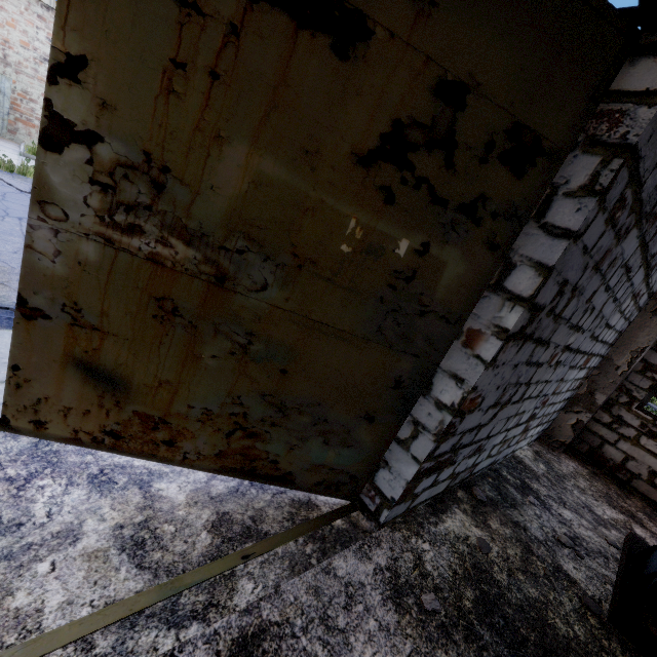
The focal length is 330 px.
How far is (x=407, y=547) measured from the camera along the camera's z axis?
2.88 metres

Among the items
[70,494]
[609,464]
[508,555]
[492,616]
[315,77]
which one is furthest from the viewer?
[609,464]

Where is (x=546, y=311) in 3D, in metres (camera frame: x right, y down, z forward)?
(1.68, -0.13, 2.53)

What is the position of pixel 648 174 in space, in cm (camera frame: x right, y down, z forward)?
(223, -108, 229)

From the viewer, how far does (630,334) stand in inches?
232

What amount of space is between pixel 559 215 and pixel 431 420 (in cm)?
167

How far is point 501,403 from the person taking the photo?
3.20 meters

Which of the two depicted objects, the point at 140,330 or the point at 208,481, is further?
the point at 208,481

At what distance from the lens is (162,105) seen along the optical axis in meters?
1.70

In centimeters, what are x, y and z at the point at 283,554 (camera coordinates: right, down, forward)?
(-32, 162, 235)

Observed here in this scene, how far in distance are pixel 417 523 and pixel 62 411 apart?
315cm

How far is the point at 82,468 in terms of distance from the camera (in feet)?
8.34

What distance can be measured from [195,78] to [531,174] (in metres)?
2.05

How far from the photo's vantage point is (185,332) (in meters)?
2.19

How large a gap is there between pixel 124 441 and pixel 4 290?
12.0 ft

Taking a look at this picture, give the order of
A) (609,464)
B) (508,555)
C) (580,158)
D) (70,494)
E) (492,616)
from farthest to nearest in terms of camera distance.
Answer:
(609,464) → (508,555) → (492,616) → (70,494) → (580,158)

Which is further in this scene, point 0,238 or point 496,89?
point 0,238

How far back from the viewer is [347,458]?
283 cm

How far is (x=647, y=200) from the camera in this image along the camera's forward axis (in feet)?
8.54

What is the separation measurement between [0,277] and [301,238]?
4.96m

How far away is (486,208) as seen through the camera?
85.0 inches

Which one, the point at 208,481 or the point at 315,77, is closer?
the point at 315,77

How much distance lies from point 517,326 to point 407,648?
2.28 metres
